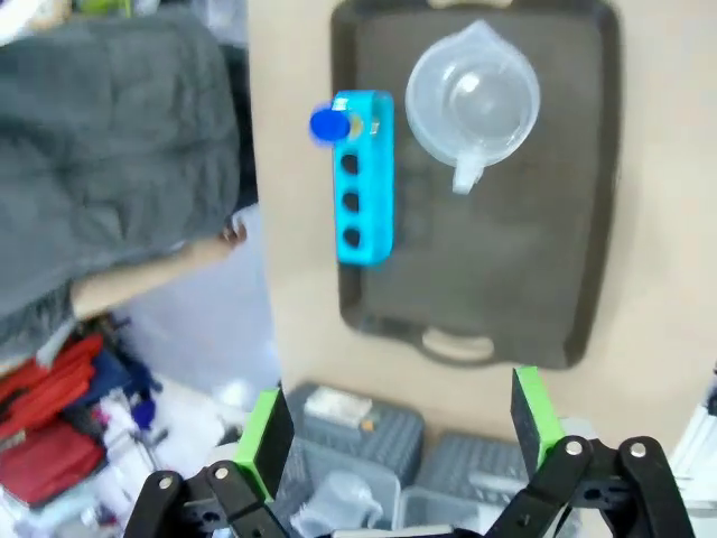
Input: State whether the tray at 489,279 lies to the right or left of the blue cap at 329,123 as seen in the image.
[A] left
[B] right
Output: [B] right
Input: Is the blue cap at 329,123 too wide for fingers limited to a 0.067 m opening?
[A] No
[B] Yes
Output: [A] No
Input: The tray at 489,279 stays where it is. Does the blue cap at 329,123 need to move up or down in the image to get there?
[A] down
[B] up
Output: [A] down
